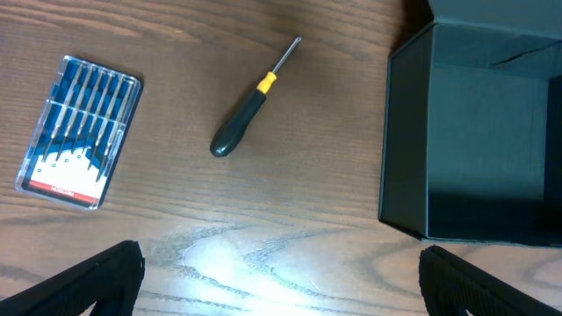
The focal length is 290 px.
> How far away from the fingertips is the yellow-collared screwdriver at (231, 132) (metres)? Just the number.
0.19
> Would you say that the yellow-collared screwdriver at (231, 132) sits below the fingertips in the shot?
no
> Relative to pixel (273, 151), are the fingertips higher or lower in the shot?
lower
